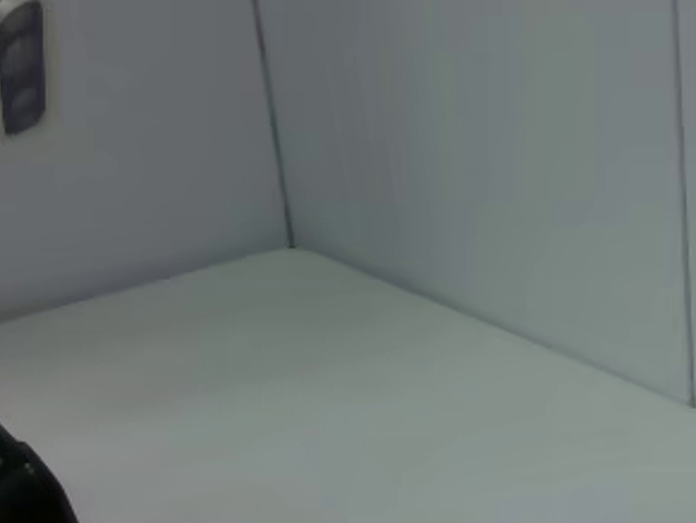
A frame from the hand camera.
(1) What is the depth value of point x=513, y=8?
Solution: about 0.664 m
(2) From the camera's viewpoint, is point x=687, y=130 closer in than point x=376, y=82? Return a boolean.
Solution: true
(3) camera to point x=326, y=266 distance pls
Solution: about 0.904 m
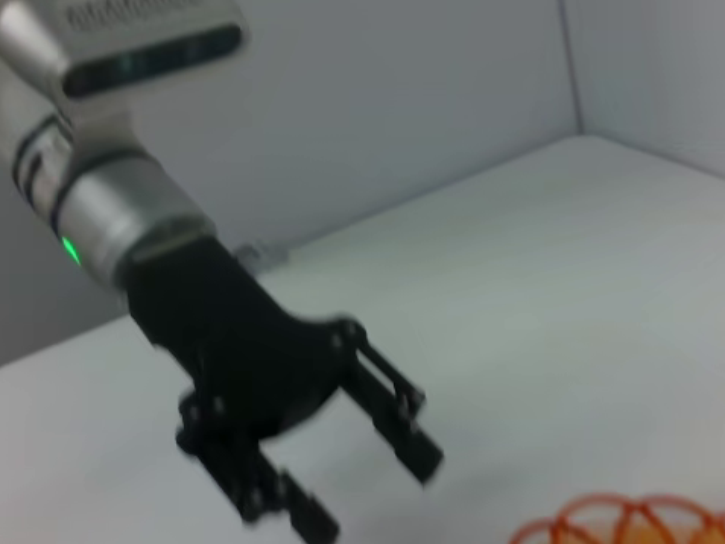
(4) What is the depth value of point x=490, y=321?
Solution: about 0.616 m
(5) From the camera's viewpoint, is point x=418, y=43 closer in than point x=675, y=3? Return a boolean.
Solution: false
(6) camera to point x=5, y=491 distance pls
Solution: about 0.601 m
